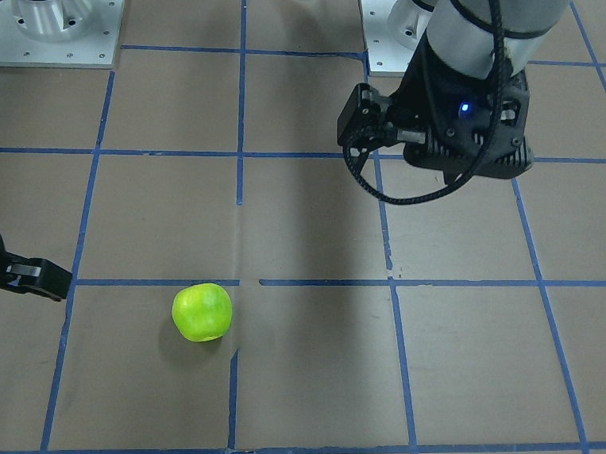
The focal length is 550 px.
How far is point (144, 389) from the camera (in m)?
0.768
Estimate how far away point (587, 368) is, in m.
0.813
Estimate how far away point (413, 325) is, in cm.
83.2
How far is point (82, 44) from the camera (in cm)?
106.5
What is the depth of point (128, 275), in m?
0.851
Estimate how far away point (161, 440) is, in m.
0.739
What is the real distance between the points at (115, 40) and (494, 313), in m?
0.847
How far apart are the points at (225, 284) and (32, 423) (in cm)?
32.0
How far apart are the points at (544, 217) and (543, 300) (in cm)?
15.3
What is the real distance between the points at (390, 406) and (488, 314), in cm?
21.3
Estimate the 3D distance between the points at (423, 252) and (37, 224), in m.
0.623
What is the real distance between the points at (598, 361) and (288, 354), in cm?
46.1
